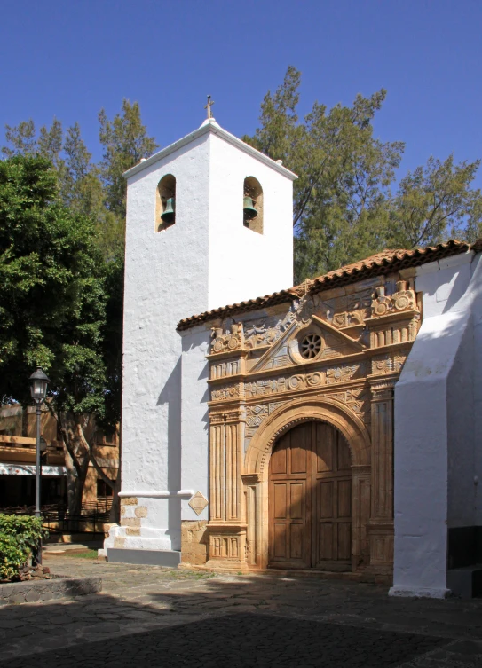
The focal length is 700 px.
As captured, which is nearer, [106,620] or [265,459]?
[106,620]

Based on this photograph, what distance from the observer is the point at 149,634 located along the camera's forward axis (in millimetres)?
6262

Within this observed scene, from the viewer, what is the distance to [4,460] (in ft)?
80.7

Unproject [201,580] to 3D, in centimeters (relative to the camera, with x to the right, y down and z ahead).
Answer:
(-57, 361, 1023)

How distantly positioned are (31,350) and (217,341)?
12.7ft

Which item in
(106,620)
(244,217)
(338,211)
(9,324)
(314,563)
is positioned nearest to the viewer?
(106,620)

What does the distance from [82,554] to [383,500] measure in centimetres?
924

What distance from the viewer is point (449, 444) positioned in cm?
840

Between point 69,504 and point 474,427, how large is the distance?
50.1 feet

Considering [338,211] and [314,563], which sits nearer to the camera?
[314,563]

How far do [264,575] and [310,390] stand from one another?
287 cm

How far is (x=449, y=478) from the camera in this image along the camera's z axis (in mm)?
8320

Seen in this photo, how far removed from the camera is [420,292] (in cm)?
945

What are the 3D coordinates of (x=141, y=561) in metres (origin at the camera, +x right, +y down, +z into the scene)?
(-1.90, 4.34, 13.37)

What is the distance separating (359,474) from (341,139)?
1463 centimetres

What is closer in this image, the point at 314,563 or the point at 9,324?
the point at 314,563

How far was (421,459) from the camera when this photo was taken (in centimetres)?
846

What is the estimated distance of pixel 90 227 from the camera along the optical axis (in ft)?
46.6

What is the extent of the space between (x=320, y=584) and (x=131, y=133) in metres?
17.9

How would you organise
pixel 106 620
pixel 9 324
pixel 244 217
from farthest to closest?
pixel 244 217 > pixel 9 324 > pixel 106 620

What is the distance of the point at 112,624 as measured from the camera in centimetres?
678

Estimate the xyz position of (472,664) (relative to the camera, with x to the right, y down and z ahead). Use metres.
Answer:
(1.69, 2.42, 5.12)

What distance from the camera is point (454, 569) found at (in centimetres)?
807
